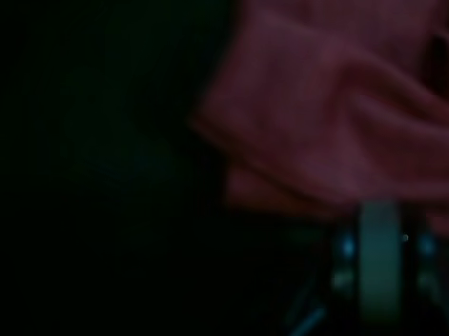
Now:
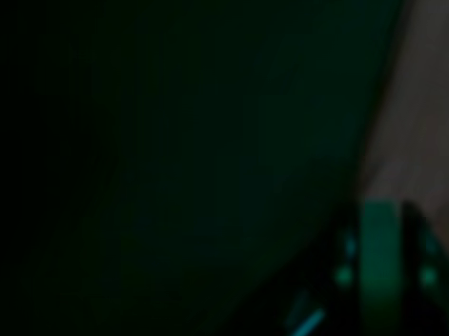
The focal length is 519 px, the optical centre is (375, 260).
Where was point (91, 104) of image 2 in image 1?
out of view
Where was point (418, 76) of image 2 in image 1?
out of view
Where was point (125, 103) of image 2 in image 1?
out of view
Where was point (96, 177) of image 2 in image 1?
out of view
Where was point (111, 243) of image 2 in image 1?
out of view
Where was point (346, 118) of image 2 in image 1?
out of view
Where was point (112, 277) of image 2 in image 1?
out of view
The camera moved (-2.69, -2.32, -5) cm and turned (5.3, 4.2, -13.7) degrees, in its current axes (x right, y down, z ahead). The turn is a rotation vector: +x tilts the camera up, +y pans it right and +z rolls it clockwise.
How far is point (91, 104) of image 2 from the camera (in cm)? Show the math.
Match in image 1: out of view, so can't triangulate
Depth ≈ 15.8 cm
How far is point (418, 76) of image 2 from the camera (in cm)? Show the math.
Match in image 1: out of view, so can't triangulate
Depth ≈ 18.6 cm
